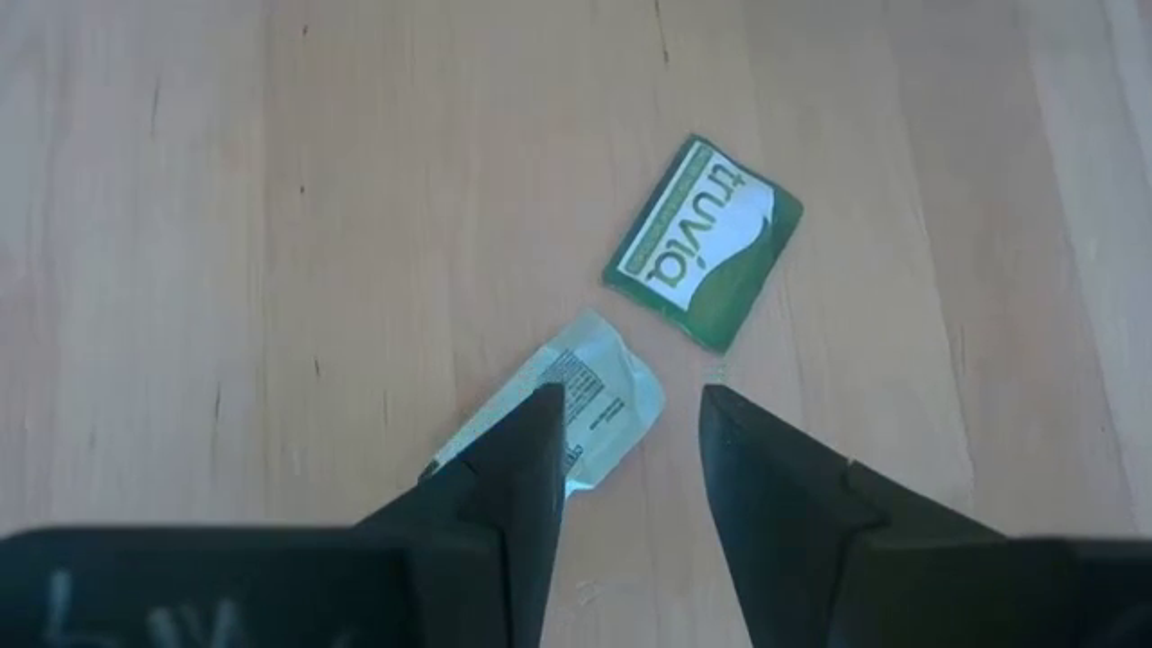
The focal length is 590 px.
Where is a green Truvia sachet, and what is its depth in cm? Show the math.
Location: (693, 260)
Endpoints: (646, 205), (763, 279)
Apparent size = √((763 - 646)² + (279 - 205)²) = 138 px
Actual size ≈ 3.9 cm
Distance = focal length × actual size / apparent size = 590 × 3.9 / 138 = 16.7 cm
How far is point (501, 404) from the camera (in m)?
0.149
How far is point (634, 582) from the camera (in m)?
0.147
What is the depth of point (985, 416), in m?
0.166
